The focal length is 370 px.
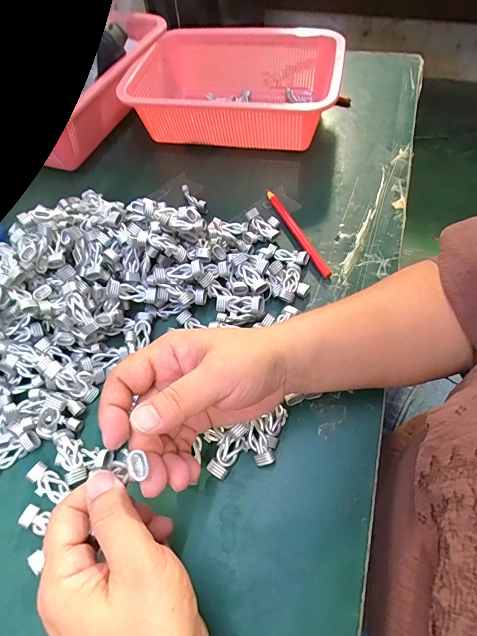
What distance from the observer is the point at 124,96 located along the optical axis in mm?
444

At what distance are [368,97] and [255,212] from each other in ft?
0.94

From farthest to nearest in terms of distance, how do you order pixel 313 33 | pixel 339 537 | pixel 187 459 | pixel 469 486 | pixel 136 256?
pixel 313 33 → pixel 136 256 → pixel 339 537 → pixel 187 459 → pixel 469 486

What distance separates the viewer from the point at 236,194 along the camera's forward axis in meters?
0.45

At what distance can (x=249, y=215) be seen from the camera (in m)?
0.40

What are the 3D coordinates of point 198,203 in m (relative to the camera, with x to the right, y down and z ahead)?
(-0.046, -0.130, 0.424)

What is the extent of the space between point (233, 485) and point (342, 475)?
0.263 feet

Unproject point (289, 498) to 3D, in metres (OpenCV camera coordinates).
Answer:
(0.037, 0.130, 0.268)

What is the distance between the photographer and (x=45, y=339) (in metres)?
0.33

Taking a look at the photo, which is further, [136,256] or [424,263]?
[136,256]

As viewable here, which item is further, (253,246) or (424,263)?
(253,246)

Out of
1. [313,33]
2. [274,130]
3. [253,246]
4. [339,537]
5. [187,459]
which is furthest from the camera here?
[313,33]

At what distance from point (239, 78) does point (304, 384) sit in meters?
0.52

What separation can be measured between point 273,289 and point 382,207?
171 mm

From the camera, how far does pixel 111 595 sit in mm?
167

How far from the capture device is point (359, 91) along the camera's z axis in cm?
54.0

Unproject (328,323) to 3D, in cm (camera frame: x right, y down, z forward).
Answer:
(6.2, 0.4, 25.4)

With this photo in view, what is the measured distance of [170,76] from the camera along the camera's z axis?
1.762ft

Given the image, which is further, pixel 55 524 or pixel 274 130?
pixel 274 130

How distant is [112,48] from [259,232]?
0.31m

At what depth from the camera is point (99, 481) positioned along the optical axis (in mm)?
201

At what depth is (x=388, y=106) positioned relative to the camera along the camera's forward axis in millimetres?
507
